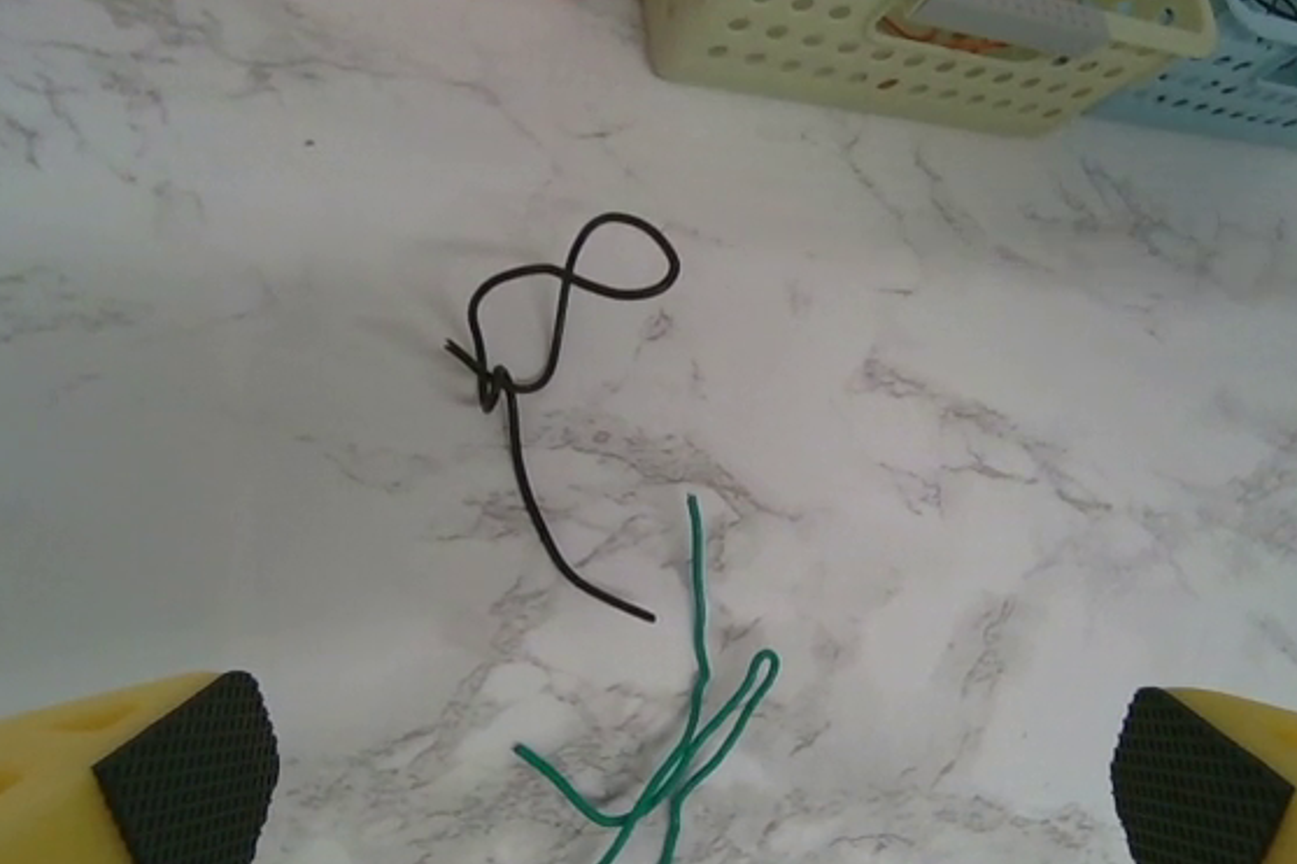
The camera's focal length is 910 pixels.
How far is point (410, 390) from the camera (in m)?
0.260
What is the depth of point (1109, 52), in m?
0.333
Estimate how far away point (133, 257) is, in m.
0.238
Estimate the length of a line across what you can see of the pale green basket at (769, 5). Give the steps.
True size ~ 21.2 cm
Opposite edges: (646, 12), (1209, 12)
Apparent size = 1209 - 646 = 563 px
